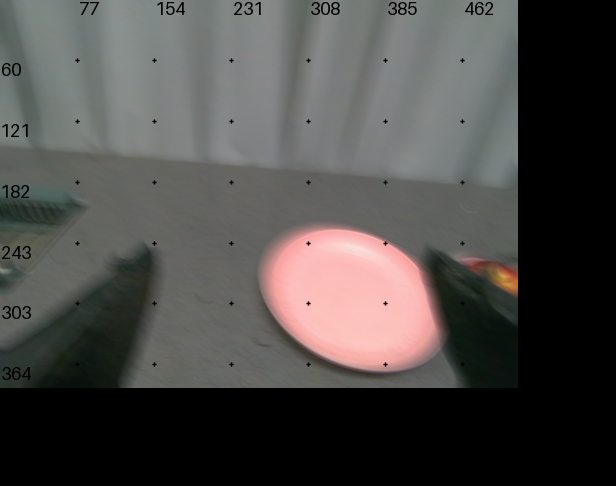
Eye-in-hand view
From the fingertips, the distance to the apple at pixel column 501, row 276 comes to 40.8 centimetres.
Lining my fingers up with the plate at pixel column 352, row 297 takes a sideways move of 11.6 centimetres right.
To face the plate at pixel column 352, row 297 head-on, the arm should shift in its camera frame down.
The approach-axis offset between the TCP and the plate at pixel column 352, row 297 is 22.8 centimetres.
